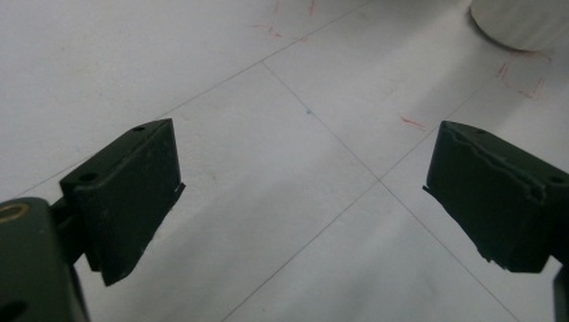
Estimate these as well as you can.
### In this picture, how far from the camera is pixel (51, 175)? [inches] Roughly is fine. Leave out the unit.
5

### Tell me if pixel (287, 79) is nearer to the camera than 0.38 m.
yes

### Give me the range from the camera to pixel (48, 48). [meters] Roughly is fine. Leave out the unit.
0.16

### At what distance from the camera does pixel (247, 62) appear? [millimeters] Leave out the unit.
166

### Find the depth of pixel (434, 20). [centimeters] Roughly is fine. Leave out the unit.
20

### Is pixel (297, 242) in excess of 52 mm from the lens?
yes

